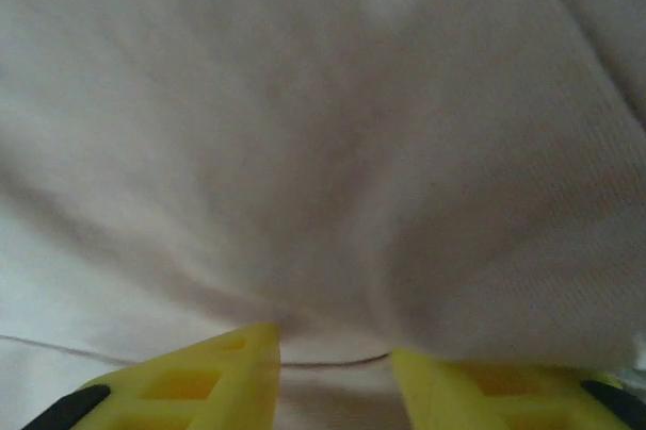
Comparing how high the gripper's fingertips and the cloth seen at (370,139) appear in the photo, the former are lower.
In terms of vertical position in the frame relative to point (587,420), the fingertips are further up.
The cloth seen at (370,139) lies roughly 0.05 metres from the fingertips.
